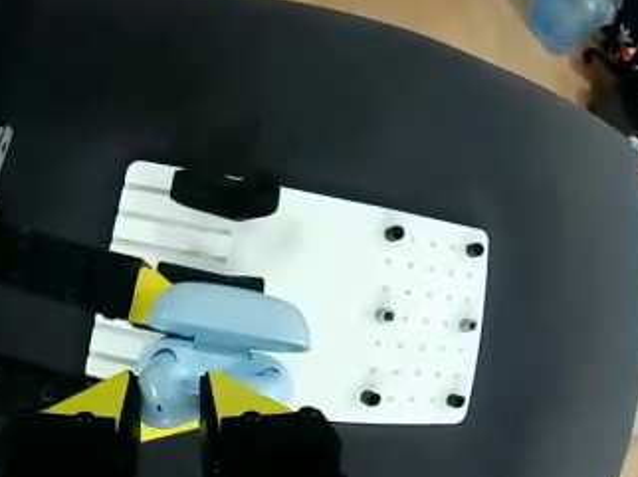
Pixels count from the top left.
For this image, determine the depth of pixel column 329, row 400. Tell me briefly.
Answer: 0.283 m from the camera.
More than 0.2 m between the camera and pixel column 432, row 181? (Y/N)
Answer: Y
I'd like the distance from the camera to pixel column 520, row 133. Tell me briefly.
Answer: Estimated at 0.395 m.
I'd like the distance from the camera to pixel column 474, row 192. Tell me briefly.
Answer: About 0.360 m from the camera.
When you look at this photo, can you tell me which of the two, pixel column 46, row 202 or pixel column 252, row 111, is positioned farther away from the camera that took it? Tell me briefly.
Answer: Pixel column 252, row 111, by depth.
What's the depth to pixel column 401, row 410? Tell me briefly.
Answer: The camera is 0.298 m from pixel column 401, row 410.
